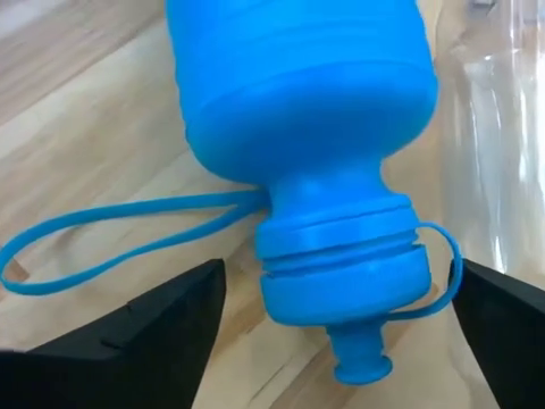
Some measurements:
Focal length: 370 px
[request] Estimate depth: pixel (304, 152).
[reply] 7.7cm.
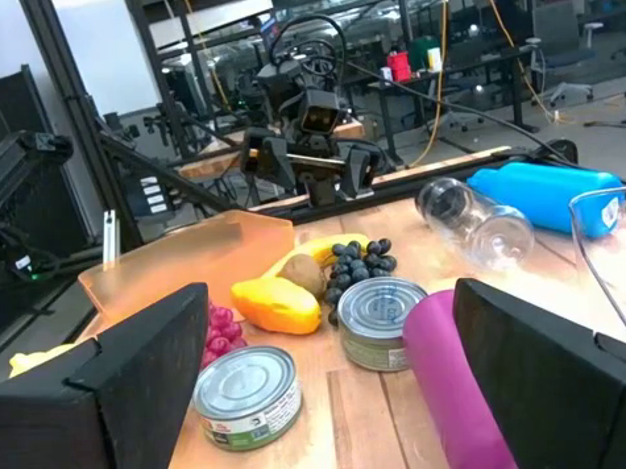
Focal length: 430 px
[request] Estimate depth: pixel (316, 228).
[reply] 72.4cm.
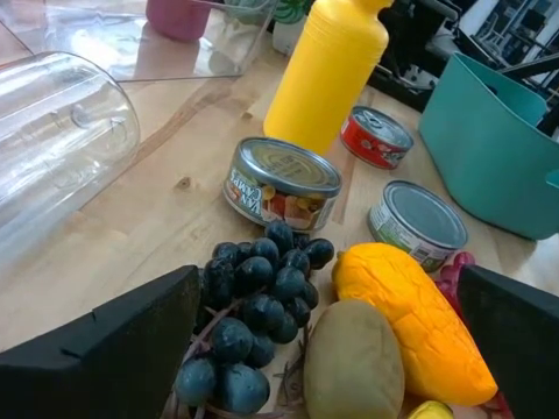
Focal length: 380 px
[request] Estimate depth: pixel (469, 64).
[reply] 56.7cm.
